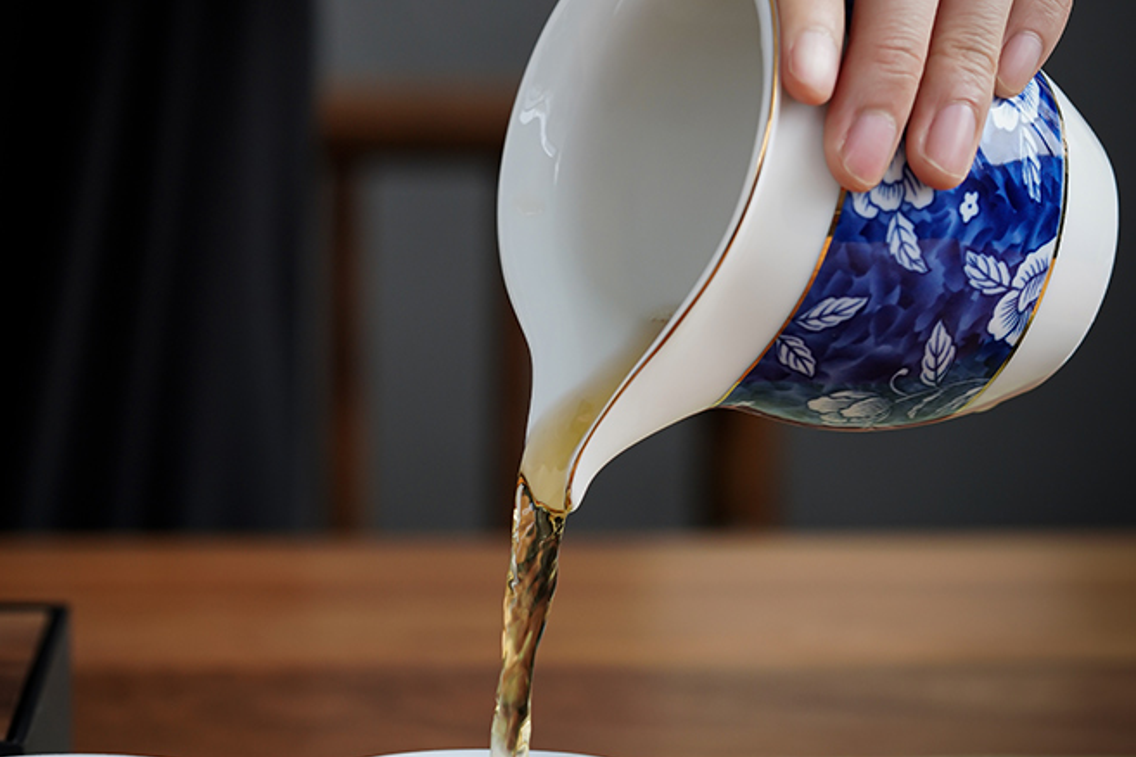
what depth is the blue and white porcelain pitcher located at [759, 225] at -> 51.1 cm
